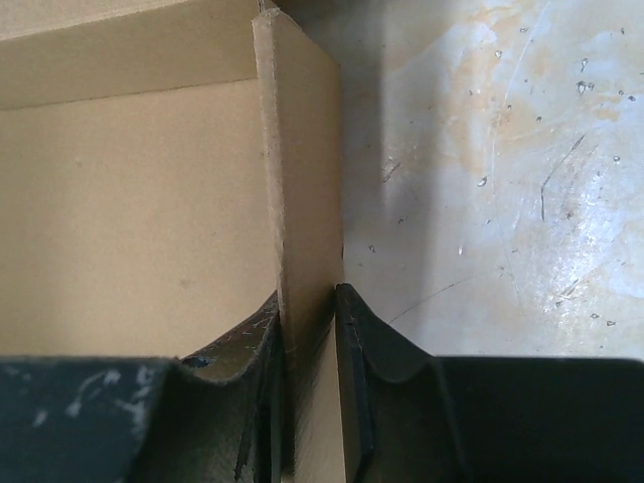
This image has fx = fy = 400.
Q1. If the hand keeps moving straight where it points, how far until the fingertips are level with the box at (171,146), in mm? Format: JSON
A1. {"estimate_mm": 83}

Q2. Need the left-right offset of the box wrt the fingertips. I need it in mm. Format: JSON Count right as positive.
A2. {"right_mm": -71}

